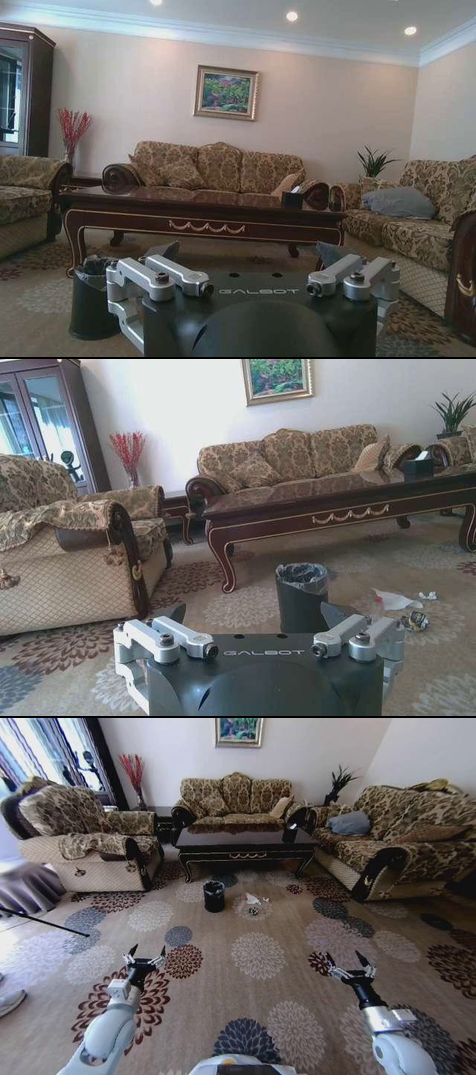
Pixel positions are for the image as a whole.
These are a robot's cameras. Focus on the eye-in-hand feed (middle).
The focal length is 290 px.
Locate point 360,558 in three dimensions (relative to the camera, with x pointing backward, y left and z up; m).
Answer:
(-1.987, -0.823, -0.113)

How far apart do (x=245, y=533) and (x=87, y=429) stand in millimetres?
2540

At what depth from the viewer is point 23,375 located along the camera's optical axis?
287.1cm

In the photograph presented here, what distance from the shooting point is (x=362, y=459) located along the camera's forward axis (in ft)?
10.275

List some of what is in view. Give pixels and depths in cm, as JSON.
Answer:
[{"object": "tiny white scrap", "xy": [429, 596], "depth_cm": 137.9}, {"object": "black plastic bag", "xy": [301, 574], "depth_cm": 134.0}, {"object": "white sheet", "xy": [394, 600], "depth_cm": 138.3}, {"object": "small dark shiny wrapper", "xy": [414, 619], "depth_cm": 118.9}, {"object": "black tissue holder", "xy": [419, 466], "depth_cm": 183.1}]

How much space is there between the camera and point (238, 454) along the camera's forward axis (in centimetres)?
328.2

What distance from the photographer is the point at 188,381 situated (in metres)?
3.339

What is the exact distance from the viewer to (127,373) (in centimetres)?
328.4

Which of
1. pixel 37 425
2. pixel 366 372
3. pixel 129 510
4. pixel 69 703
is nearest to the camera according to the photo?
pixel 69 703

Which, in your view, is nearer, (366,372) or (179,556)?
(179,556)

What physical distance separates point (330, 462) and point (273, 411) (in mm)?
920

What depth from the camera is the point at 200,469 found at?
10.808 feet

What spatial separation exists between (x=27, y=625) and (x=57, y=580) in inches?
12.01

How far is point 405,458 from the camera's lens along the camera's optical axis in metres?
2.714

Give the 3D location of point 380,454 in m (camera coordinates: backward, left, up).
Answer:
(-2.886, -1.391, 0.873)

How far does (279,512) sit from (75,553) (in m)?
1.096

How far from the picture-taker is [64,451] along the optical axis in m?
3.145

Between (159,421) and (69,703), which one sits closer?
(69,703)
